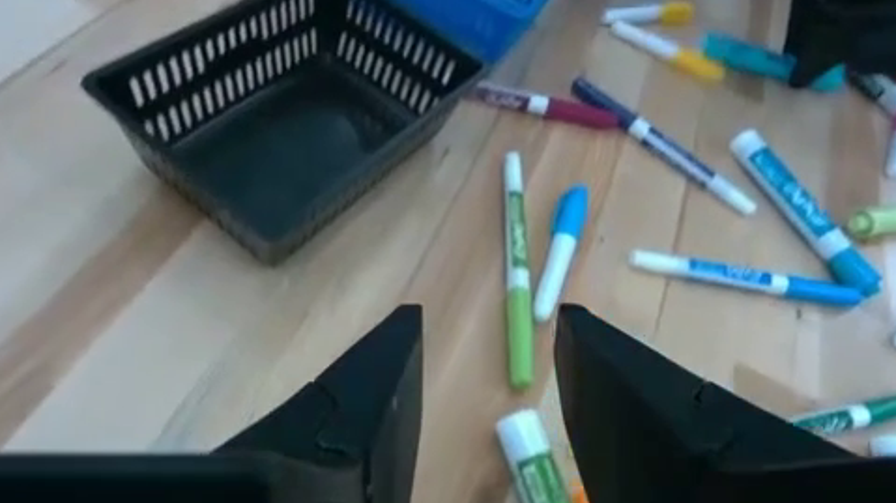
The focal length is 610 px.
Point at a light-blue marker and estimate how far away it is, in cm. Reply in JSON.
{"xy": [852, 270], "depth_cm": 34.0}
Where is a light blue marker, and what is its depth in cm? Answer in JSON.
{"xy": [752, 279], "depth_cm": 32.5}
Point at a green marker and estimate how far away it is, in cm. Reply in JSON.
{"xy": [515, 195], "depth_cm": 32.2}
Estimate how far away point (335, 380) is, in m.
0.07
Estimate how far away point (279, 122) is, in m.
0.33
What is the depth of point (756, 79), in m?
0.46
